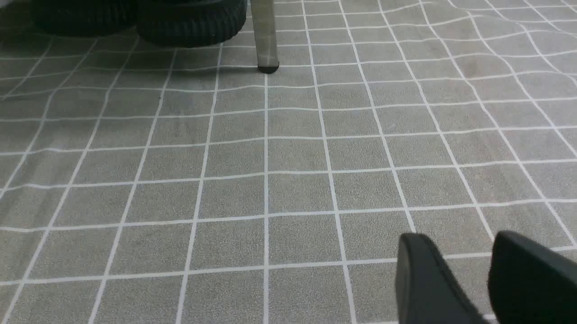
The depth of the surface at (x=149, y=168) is 12.4 inches.
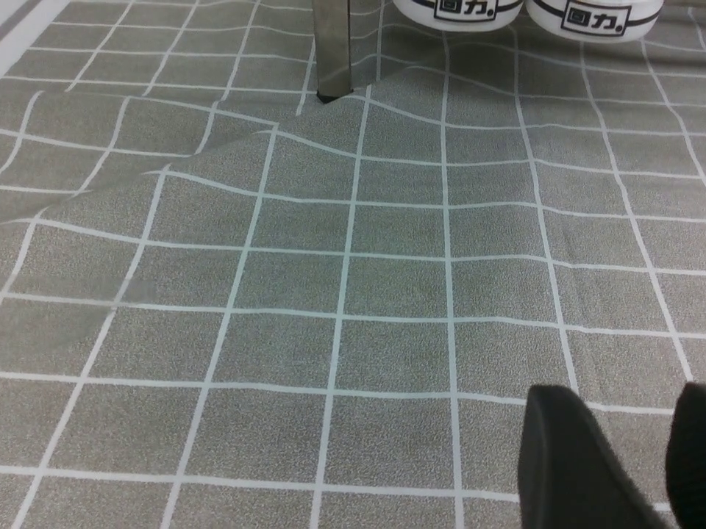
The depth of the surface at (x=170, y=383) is 10.2 inches.
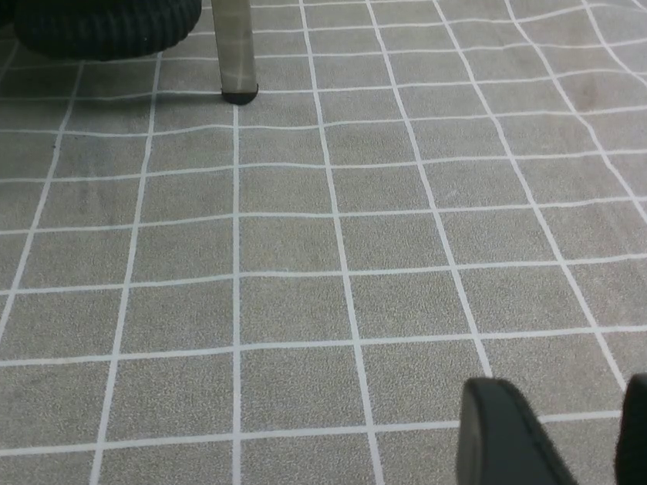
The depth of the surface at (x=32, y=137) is 15.1 inches.
